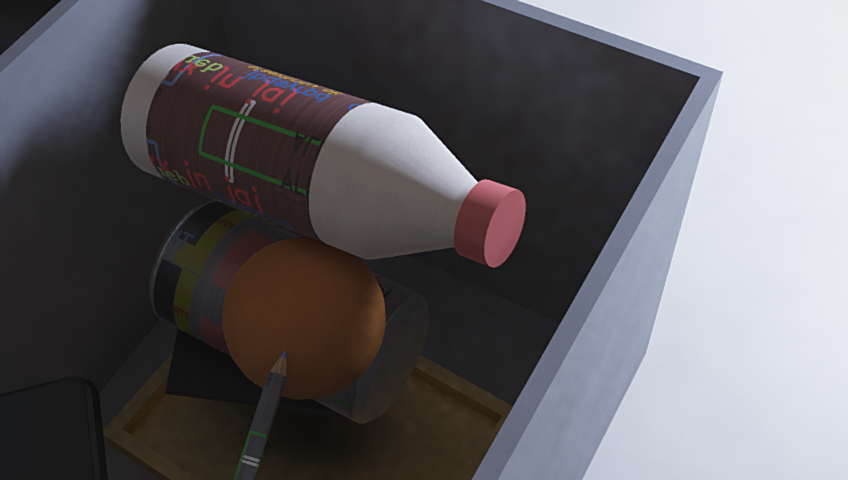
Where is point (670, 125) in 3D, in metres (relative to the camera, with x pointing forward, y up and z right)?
(0.432, 0.047, 0.102)

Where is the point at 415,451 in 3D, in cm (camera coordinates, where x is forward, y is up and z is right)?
(54.8, -11.1, -0.4)

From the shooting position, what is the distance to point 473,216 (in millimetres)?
375

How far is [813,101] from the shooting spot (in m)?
0.69

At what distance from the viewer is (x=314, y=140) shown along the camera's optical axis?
0.39 metres

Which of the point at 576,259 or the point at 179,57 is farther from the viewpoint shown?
the point at 576,259

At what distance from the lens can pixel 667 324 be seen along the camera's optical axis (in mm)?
594

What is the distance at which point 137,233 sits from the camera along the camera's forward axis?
55.0 cm

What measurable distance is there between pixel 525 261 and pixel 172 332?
206mm

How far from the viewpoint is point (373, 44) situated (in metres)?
0.49

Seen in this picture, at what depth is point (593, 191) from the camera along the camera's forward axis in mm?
490

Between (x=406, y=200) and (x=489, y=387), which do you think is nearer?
(x=406, y=200)

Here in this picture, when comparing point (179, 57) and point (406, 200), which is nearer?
point (406, 200)

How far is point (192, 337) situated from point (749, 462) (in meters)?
0.29

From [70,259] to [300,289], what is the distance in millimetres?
164

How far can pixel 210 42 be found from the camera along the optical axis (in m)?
0.54

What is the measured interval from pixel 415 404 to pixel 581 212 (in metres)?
0.14
